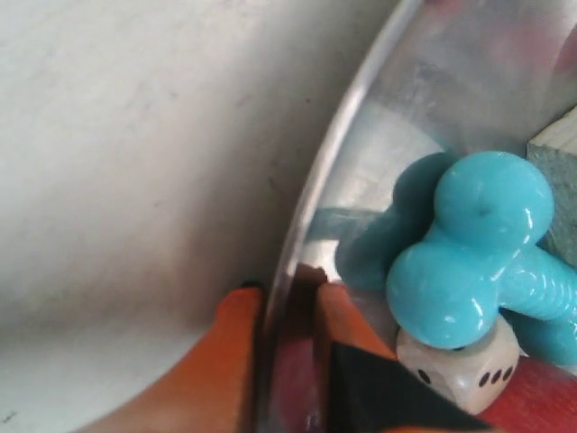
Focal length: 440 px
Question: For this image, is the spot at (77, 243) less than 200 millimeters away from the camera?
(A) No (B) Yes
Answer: (B)

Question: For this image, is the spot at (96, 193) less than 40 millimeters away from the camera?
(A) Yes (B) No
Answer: (B)

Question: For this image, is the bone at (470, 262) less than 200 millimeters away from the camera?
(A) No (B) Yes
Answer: (B)

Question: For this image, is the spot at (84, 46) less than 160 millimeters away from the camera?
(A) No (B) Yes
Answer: (B)

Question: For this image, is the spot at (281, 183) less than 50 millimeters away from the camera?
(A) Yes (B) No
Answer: (B)

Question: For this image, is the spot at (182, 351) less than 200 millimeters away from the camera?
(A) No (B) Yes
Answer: (B)

